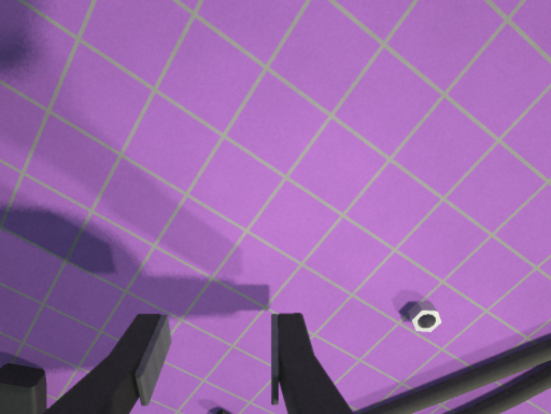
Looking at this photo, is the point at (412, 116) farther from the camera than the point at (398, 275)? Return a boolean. False
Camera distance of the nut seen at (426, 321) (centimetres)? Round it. 13
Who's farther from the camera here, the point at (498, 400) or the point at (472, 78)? point at (498, 400)
